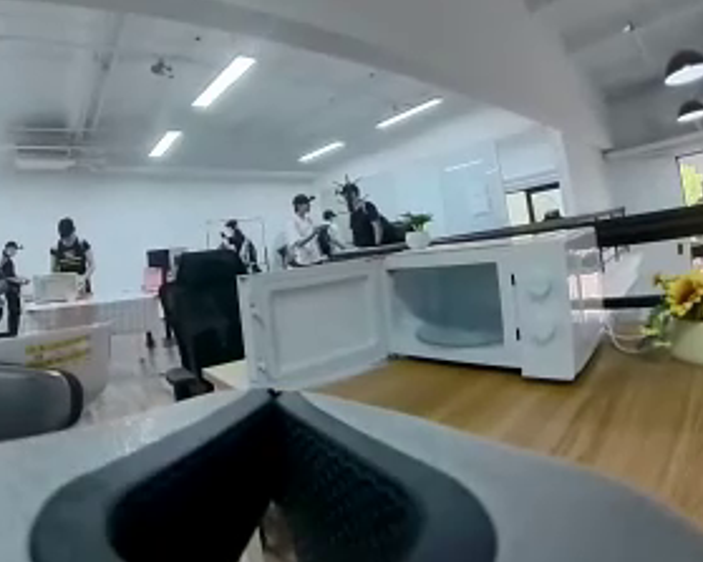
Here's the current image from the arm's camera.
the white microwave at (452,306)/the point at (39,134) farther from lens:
The point at (39,134).
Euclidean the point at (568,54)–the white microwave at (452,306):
16.2 ft.
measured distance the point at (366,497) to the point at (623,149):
21.9 ft.
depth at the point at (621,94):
15.8 ft.
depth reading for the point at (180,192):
17.5 ft.
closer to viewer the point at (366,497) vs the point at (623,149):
The point at (366,497).
